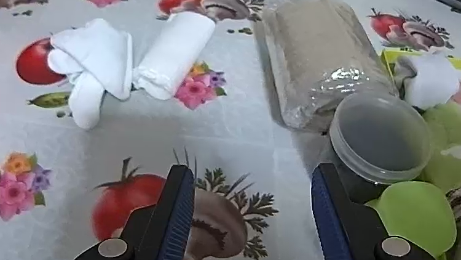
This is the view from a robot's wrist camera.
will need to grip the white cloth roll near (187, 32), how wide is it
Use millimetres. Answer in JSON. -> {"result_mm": 40}
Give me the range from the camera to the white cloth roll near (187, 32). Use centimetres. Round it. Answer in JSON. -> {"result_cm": 34}
